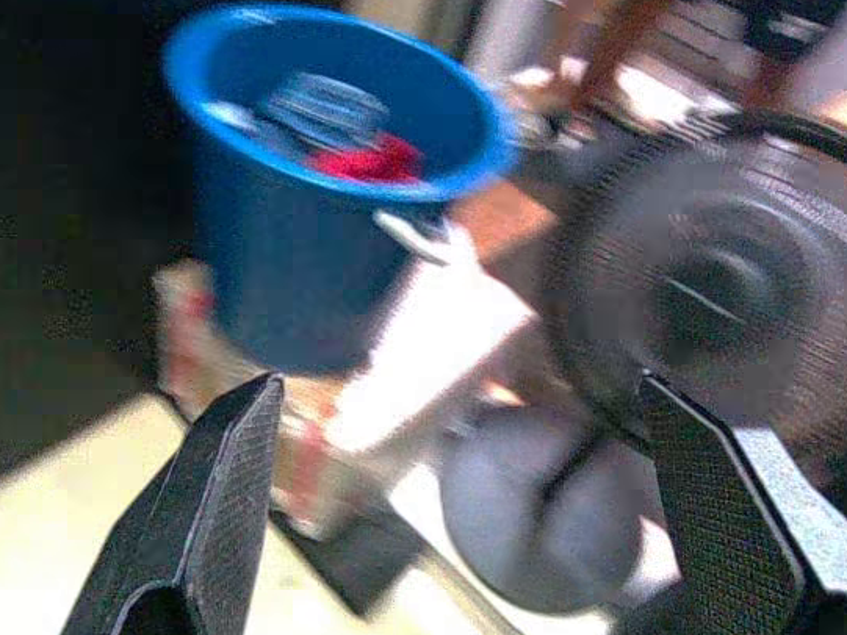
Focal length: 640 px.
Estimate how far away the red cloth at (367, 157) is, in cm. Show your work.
Physical size: about 12.7 cm
Endpoints: (310, 157), (420, 157)
Apparent size = 420 - 310 = 110 px
Distance = focal length * physical size / apparent size = 640 * 12.7 / 110 = 73.9 cm
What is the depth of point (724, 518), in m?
0.084
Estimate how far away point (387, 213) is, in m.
0.503
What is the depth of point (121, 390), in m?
0.893
